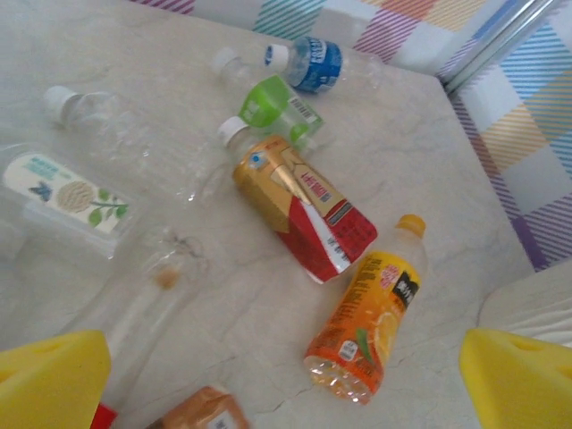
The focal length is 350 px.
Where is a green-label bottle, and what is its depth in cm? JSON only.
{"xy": [273, 105], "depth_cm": 36.3}
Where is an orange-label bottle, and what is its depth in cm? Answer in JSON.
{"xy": [366, 314], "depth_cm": 29.2}
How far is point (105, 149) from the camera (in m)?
0.281
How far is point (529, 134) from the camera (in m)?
0.590
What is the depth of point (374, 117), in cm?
52.2
